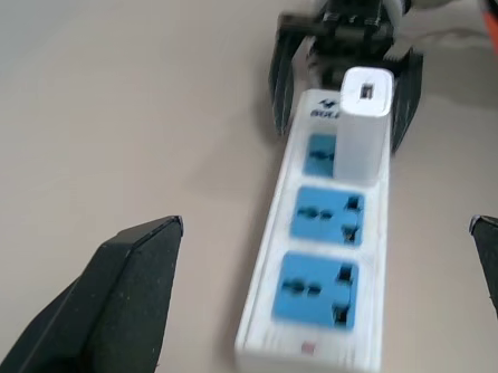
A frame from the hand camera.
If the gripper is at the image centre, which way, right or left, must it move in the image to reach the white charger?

Right.

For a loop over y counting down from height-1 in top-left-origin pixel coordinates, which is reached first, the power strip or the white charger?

The power strip.

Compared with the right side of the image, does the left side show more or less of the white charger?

Less.

